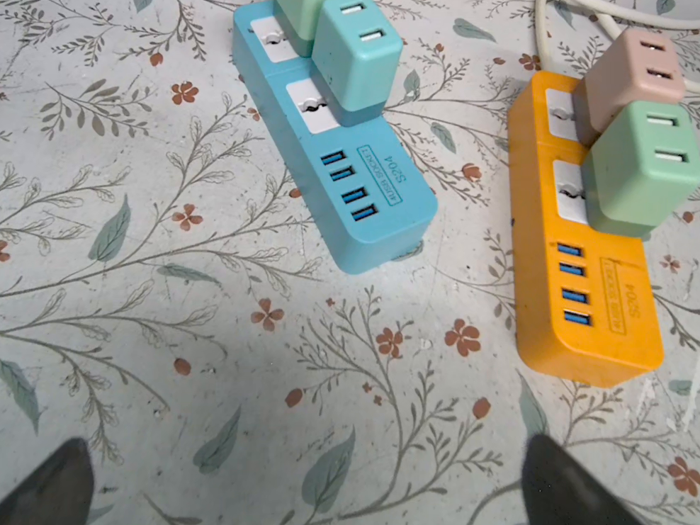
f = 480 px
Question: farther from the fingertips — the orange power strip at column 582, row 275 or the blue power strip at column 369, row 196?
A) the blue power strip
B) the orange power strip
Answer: B) the orange power strip

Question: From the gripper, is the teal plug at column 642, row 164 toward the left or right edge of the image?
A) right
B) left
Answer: A) right

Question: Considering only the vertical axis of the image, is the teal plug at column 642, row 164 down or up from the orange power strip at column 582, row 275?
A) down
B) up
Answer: B) up

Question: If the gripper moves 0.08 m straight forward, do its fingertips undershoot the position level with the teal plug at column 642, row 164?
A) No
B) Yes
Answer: B) Yes

